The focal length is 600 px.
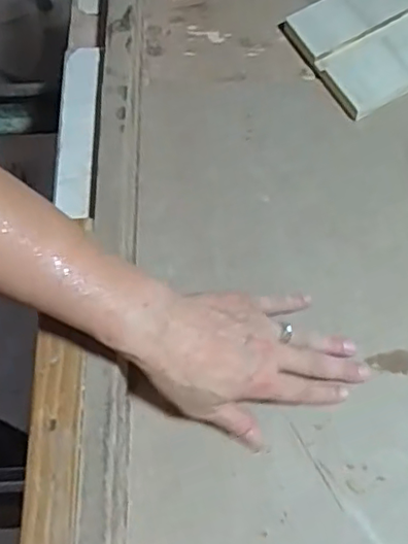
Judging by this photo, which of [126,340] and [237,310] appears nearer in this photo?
[126,340]

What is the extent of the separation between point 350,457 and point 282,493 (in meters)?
0.063

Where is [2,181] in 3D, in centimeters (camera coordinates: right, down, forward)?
(-13.1, -5.9, 40.5)

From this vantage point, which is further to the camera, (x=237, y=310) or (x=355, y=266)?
(x=355, y=266)

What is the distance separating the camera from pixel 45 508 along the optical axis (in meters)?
0.437

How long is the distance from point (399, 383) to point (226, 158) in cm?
27.6

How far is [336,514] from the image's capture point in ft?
1.544

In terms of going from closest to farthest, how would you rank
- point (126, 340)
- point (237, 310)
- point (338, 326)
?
point (126, 340)
point (237, 310)
point (338, 326)

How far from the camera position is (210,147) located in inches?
24.04

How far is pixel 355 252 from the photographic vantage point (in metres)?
0.553

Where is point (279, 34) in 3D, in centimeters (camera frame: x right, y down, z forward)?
(8.4, -26.1, 65.4)

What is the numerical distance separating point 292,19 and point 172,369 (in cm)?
42.6

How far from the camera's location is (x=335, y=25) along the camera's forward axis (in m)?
0.631

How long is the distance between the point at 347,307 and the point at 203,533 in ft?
0.741

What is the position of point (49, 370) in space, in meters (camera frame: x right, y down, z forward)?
(-0.118, 0.076, 0.473)

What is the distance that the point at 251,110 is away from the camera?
62.2 cm

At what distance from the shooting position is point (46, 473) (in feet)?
1.465

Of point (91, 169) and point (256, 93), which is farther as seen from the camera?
point (256, 93)

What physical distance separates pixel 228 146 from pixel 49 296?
28.0 centimetres

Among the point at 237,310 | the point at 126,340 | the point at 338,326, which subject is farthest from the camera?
the point at 338,326

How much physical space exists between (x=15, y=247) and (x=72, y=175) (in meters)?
0.187

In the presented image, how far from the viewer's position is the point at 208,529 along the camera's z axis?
47.9cm

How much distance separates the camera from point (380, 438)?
0.490 m
